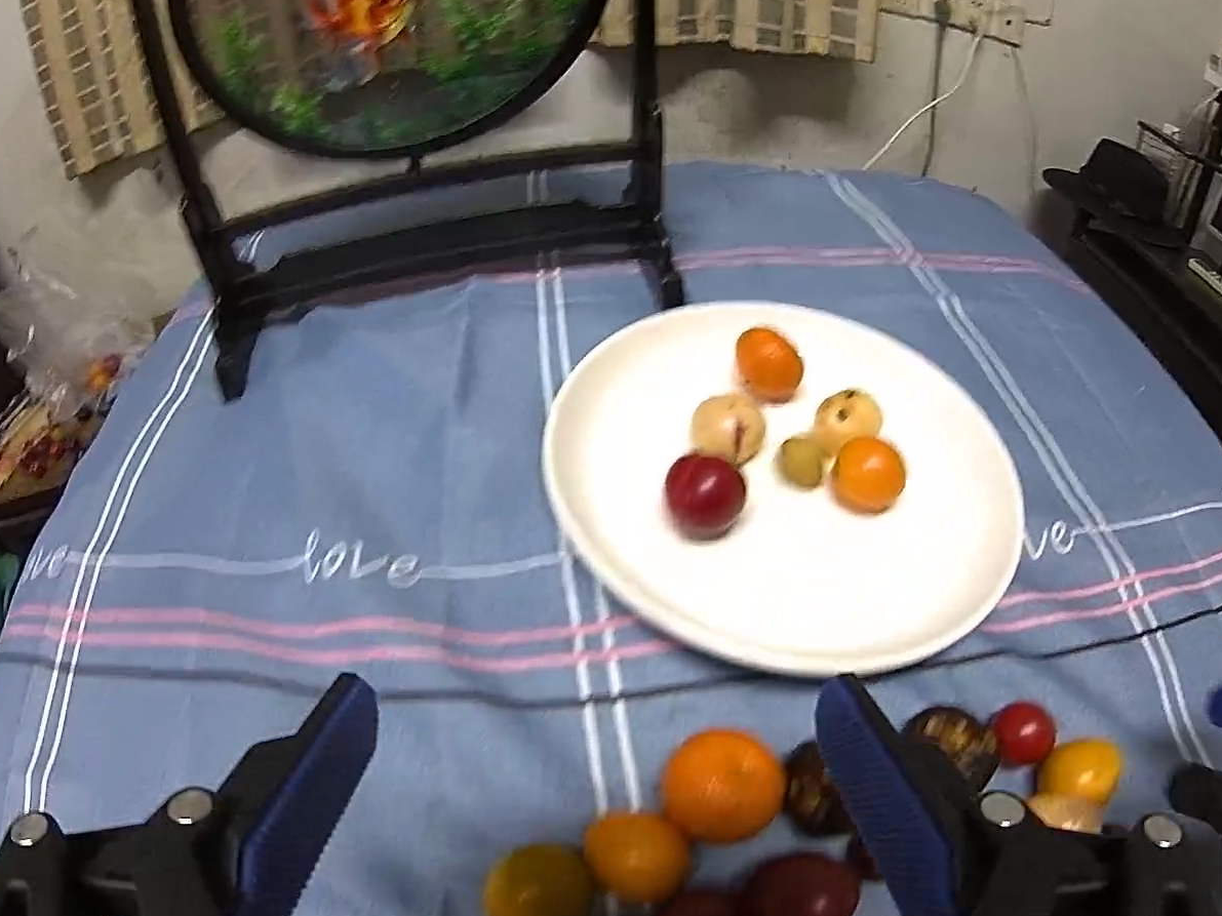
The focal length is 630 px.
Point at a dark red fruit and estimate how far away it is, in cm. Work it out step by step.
Pixel: (705, 492)
Opposite edges: (705, 455), (705, 539)
Span in the image = 539 - 455 = 84 px
Actual span ≈ 3.8 cm
Distance from the camera = focal length * actual span / span in the image = 630 * 3.8 / 84 = 28.5 cm
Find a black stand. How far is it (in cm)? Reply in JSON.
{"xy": [585, 233], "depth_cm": 45.4}
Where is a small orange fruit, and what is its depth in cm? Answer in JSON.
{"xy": [722, 785], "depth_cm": 20.0}
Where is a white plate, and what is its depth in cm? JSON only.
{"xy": [807, 590], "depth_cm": 28.1}
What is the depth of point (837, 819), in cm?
19.6
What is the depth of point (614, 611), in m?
0.281
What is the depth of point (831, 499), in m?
0.315
